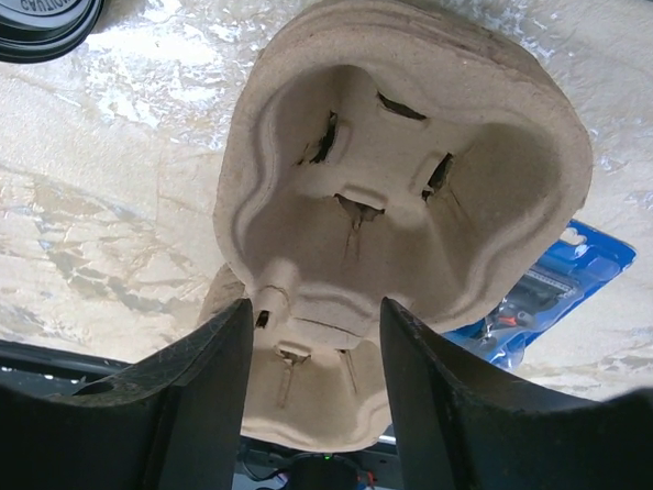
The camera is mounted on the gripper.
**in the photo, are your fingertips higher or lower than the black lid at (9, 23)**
The fingertips are lower in the photo.

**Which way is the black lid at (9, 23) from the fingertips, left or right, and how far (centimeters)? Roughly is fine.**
That's 13 cm left.

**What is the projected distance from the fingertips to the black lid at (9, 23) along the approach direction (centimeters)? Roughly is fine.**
Around 10 cm to go.

